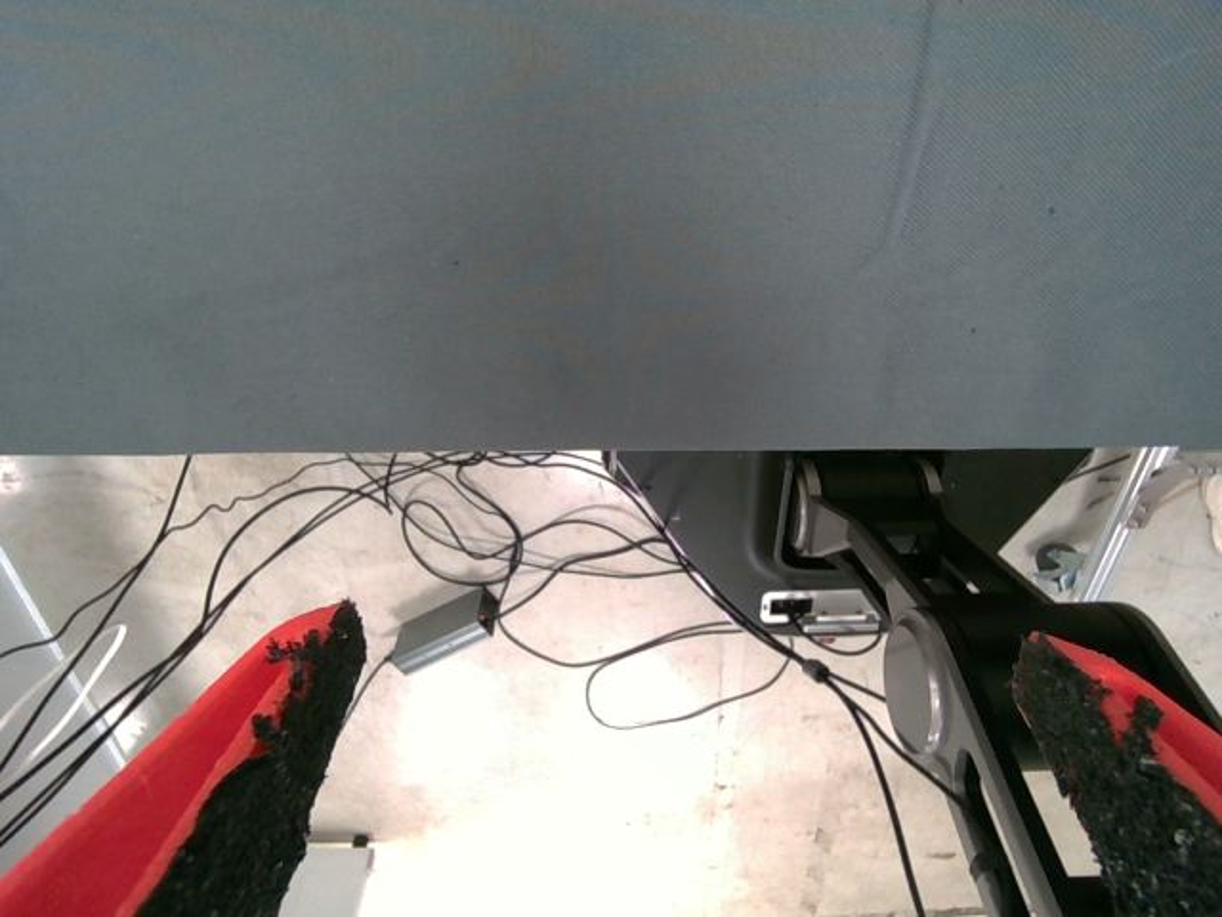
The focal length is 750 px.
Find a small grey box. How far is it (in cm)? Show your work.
Position in the image: (461, 621)
Edge pixels: (392, 654), (496, 606)
Apparent size = sqrt((496 - 392)**2 + (654 - 606)**2) = 115 px
True size ~ 23.2 cm
Distance = focal length * true size / apparent size = 750 * 23.2 / 115 = 151.3 cm
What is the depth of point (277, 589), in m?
1.482
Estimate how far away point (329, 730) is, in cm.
8.6
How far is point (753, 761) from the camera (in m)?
1.780
